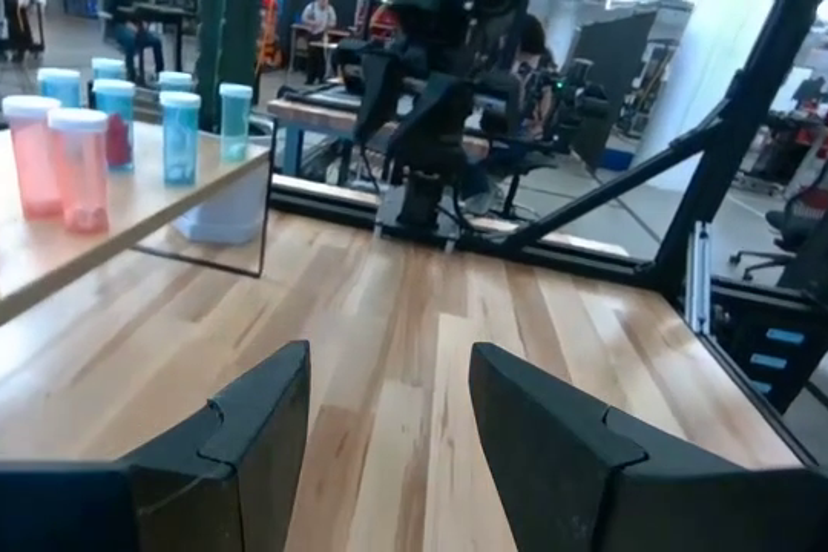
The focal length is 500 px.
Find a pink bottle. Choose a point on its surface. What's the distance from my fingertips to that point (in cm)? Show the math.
Where the fingertips would meet: at (400, 367), depth ≈ 11.0 cm
Pink bottle: at (77, 124), depth ≈ 24.1 cm
Forward = object depth − fingertip depth = 24.1 − 11.0 = 13.1 cm
Right of the fingertips ≈ -14.6 cm
Down from the fingertips ≈ -9.5 cm
Total distance = √(forward² + right² + down²) = √(13.1² + (-14.6)² + (-9.5)²) = 21.8 cm
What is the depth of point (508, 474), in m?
0.087
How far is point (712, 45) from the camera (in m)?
4.331
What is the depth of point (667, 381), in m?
0.495
